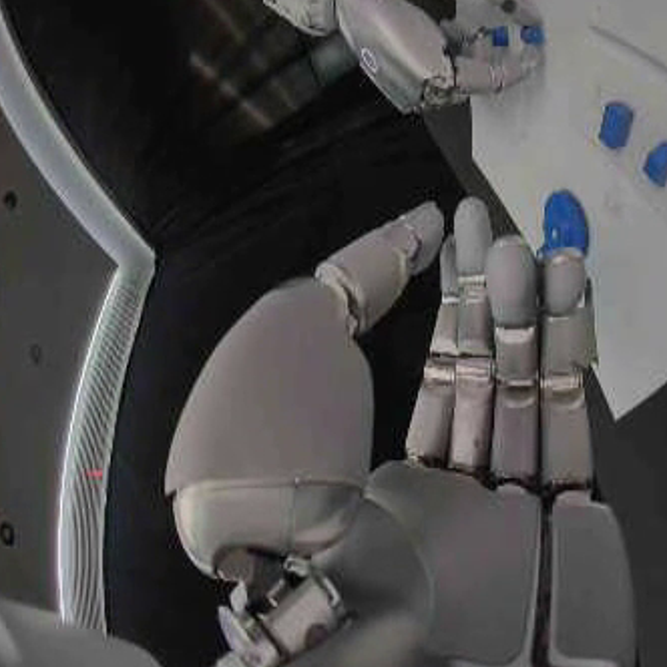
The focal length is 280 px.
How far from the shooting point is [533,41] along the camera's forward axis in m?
0.13

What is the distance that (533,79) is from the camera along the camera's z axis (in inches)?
6.19

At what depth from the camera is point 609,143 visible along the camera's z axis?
91 millimetres

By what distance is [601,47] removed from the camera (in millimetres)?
73

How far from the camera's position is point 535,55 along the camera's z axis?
0.14m

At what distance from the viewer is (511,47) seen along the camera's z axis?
0.16 metres

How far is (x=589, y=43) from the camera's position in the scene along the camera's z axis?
8.1 cm
